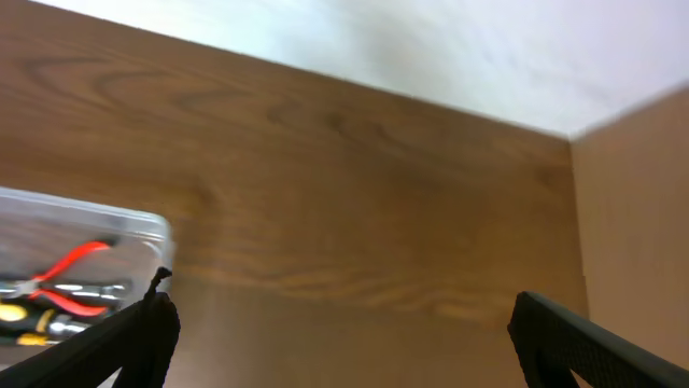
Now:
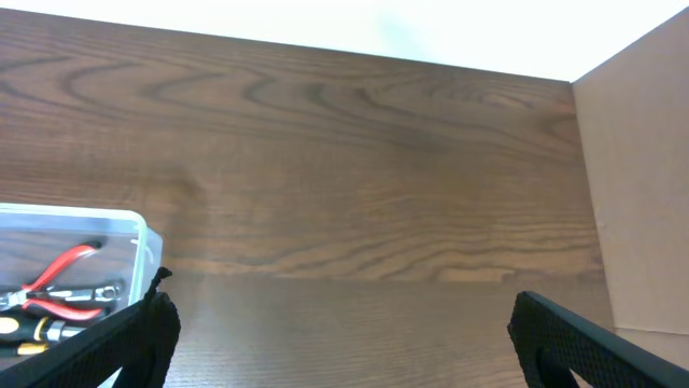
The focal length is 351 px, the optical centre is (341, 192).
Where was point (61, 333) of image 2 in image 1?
[65, 328]
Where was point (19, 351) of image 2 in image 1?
[19, 341]
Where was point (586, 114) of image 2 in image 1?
[580, 171]
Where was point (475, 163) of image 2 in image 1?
[476, 205]
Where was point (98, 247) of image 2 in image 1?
[111, 245]
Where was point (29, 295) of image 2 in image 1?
[38, 286]
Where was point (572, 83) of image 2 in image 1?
[570, 143]
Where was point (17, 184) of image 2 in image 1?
[40, 175]
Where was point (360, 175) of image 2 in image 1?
[369, 204]
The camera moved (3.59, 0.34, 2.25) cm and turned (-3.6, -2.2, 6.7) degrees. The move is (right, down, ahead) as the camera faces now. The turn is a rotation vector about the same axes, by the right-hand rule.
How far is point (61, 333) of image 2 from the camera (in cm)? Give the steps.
Same point in image 1: (65, 328)
Lens distortion: small
Without the rotation = (65, 328) rotated by (3.6, 2.2, -6.7) degrees = (108, 329)
Disparity in x = 108 - 61 = 47 px
Pixels from centre = 108 - 341 = -233 px
Depth = (focal length × move right - pixels from centre × move ahead) / disparity = (351 × 3.59 - (-233) × 2.25) / 47 = (1260.09 - (-524.25)) / 47 = 1784.34 / 47 = 38.0 cm
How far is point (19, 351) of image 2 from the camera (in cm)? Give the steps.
Same point in image 1: (19, 341)
Lens distortion: small
Without the rotation = (19, 341) rotated by (3.6, 2.2, -6.7) degrees = (68, 345)
Disparity in x = 68 - 19 = 49 px
Pixels from centre = 68 - 341 = -273 px
Depth = (focal length × move right - pixels from centre × move ahead) / disparity = (351 × 3.59 - (-273) × 2.25) / 49 = (1260.09 - (-614.25)) / 49 = 1874.34 / 49 = 38.3 cm
